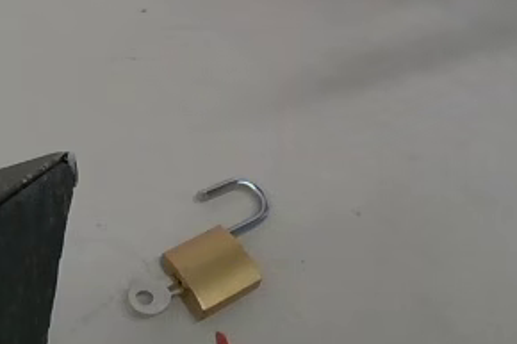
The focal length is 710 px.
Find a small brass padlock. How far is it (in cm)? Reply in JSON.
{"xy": [211, 270], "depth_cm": 21.6}
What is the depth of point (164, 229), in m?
0.23
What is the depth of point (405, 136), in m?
0.28
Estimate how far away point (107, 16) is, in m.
0.28
